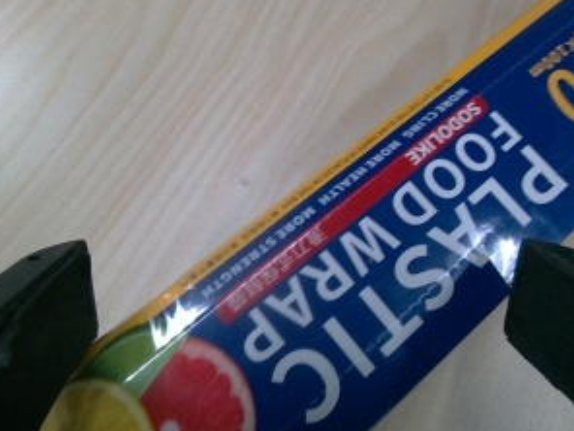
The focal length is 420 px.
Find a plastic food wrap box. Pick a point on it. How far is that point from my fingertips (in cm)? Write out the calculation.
Where the fingertips would meet: at (293, 255), depth ≈ 11.4 cm
Plastic food wrap box: at (280, 348), depth ≈ 9.1 cm
Ahead = object depth − fingertip depth = 9.1 − 11.4 = -2.3 cm
Right of the fingertips ≈ -0.5 cm
Down from the fingertips ≈ 1.9 cm
Straight-line distance = √(ahead² + right² + down²) = √((-2.3)² + (-0.5)² + 1.9²) = 3.0 cm
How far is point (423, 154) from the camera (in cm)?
11.3
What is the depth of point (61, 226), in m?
0.15
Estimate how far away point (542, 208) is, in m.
0.11
